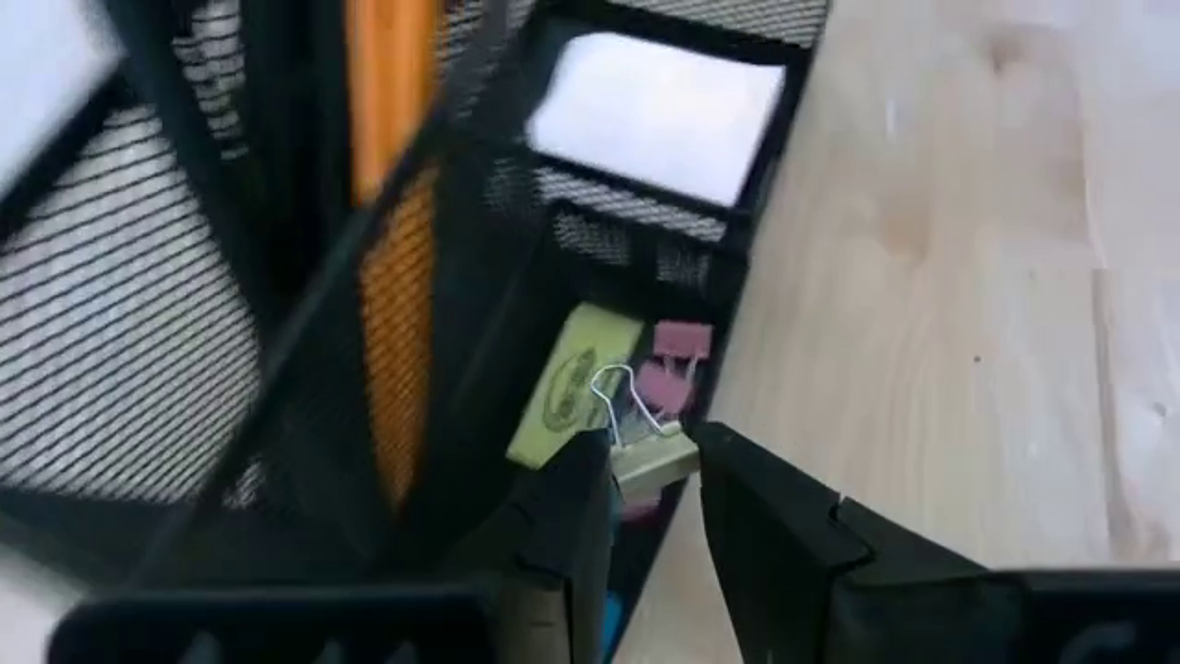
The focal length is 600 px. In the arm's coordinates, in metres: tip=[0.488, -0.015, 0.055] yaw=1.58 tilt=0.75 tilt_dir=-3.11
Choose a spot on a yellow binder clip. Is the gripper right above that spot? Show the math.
Yellow binder clip: pixel (653, 462)
Spot straight below the gripper: (650, 443)
Gap right in the picture ~ 0.000 m
Gap up in the picture ~ -0.005 m
Picture right, in the arm's axes = (cos(yaw), sin(yaw)) = (cos(1.58), sin(1.58)) = (-0.009, 1.000)
Picture up, in the arm's axes = (-sin(yaw), cos(yaw)) = (-1.000, -0.009)
Move = gap right * picture right + gap up * picture up = 0.000 * (-0.009, 1.000) + (-0.005) * (-1.000, -0.009) = (0.005, 0.000) m
New position = tip + move = (0.488, -0.015) + (0.005, 0.000) = (0.493, -0.015) m
Length of the move = sqrt(0.005**2 + 0.000**2) = 0.005 m
Lined up (within 0.02 m)? 0.005 < 0.02, so yes
